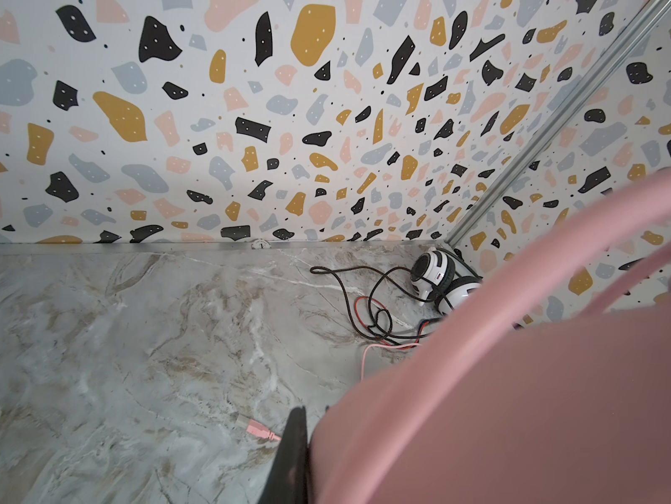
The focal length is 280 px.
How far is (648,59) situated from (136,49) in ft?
2.879

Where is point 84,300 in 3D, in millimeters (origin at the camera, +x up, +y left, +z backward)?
(-59, 330, -352)

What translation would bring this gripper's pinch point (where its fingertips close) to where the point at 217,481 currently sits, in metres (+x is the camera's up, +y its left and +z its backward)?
(-0.180, 0.123, -0.201)

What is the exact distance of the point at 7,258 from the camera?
0.344 meters

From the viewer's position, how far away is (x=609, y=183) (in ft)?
2.115

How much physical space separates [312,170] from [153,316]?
13.26 inches

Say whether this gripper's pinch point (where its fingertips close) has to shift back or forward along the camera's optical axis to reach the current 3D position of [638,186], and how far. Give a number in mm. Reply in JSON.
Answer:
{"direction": "back", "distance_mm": 26}

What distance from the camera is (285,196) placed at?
53.6 cm

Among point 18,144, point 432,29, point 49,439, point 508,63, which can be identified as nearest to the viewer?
point 49,439

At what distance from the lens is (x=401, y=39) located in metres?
0.427

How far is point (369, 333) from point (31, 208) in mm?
529

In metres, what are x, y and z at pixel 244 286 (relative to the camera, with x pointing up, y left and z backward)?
(-0.056, 0.155, -0.471)

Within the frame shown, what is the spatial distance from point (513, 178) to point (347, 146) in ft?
1.690

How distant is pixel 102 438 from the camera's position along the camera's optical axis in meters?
0.275

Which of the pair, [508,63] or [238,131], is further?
[508,63]

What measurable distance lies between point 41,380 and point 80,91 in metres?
0.297

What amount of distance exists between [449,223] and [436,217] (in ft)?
0.256

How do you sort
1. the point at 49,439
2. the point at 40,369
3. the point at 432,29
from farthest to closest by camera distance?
the point at 432,29 > the point at 40,369 > the point at 49,439

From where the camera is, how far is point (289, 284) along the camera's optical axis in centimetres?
51.4

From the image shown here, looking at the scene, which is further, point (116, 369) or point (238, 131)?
point (238, 131)

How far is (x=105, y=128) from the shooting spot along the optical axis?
13.28 inches

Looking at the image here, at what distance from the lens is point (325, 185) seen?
55.8 centimetres

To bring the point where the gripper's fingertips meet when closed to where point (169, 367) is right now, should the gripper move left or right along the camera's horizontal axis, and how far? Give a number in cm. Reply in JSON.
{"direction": "left", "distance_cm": 20.6}

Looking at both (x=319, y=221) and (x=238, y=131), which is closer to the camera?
(x=238, y=131)

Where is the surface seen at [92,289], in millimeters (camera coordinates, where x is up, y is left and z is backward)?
(-48, 331, -365)

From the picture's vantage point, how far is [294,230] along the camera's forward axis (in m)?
0.608

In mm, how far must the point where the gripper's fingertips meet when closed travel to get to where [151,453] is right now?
308
